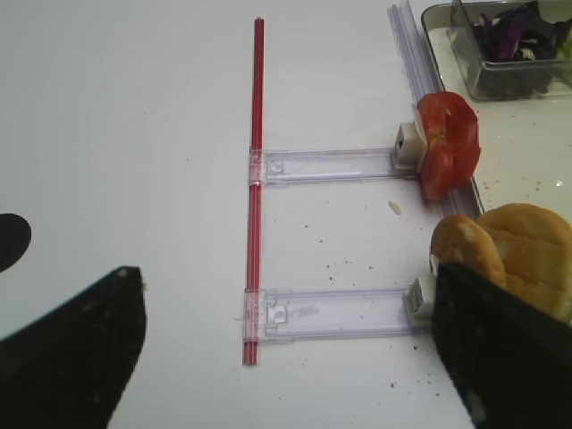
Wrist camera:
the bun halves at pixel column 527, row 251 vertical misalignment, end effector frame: Down 6 centimetres.
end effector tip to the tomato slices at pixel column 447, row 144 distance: 27 centimetres.
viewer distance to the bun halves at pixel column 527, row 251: 27 centimetres.
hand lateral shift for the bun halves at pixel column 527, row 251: Right 15 centimetres.
